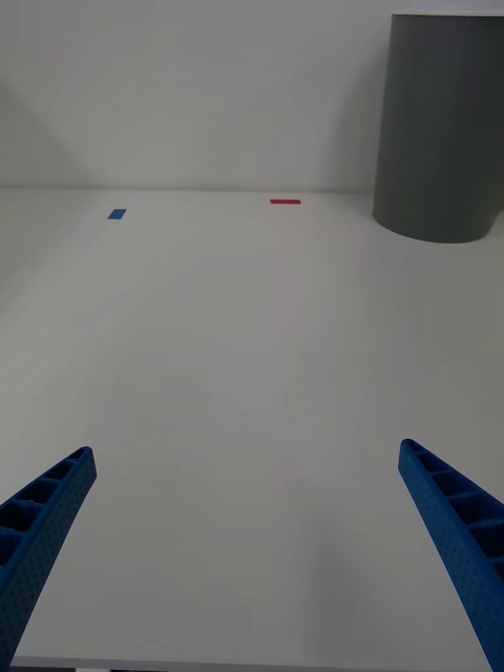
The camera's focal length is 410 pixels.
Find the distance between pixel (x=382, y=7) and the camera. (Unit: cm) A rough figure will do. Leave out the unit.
50
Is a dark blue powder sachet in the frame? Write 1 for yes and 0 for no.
0
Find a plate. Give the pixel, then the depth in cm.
Not found.
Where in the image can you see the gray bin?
(x=446, y=126)
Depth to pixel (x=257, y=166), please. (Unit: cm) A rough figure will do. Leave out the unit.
62
